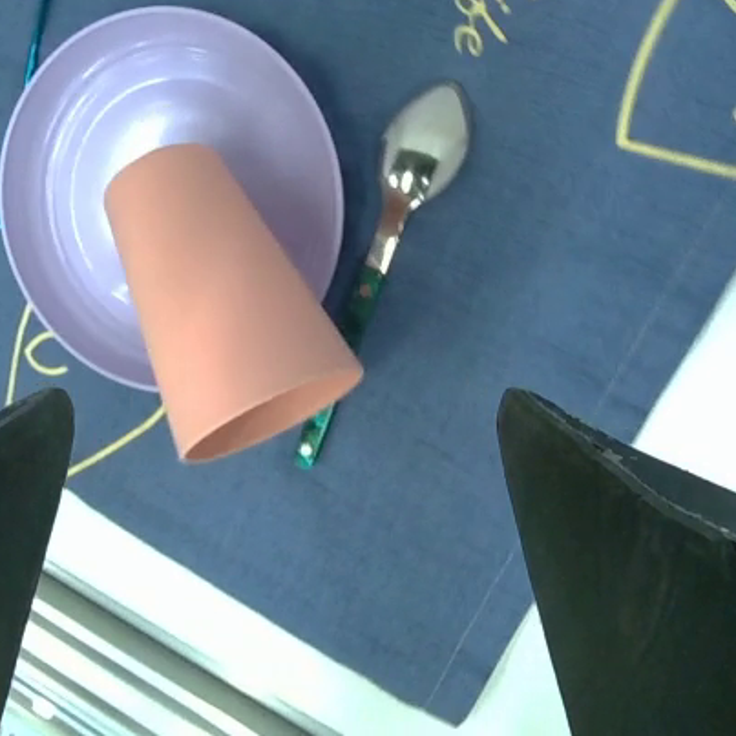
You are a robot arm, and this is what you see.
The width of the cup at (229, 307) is 7.0 cm.
